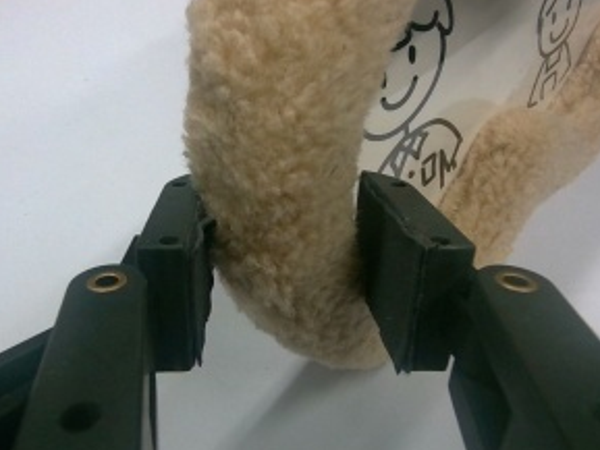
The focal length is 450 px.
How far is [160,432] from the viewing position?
4.92 inches

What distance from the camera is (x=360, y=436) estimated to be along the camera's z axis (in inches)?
5.05

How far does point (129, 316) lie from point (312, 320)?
4.1cm

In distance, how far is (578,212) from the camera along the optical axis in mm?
184

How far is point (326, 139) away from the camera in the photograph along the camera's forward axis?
7.6 cm

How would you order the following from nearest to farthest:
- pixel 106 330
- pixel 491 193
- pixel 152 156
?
pixel 106 330 < pixel 491 193 < pixel 152 156

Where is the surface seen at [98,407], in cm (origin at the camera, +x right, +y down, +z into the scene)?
(-2.3, 2.1, 4.9)

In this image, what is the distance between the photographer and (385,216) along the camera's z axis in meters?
0.090

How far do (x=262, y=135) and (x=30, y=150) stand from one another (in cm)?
17.1

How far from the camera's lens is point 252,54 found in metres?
0.070

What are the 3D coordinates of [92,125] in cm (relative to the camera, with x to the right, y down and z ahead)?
(-10.0, -4.8, 20.7)

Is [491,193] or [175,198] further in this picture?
[491,193]

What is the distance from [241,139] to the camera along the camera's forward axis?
0.247 feet

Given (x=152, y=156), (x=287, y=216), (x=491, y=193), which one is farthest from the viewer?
(x=152, y=156)

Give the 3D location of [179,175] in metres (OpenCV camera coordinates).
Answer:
(-0.052, -0.021, 0.189)

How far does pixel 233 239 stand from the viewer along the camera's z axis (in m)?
0.086

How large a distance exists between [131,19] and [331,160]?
0.822ft

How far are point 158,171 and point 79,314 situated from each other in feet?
0.445

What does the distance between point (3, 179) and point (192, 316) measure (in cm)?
15.8

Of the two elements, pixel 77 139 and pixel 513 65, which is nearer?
pixel 513 65

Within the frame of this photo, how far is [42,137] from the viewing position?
7.93 inches

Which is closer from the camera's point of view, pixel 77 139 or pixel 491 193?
pixel 491 193
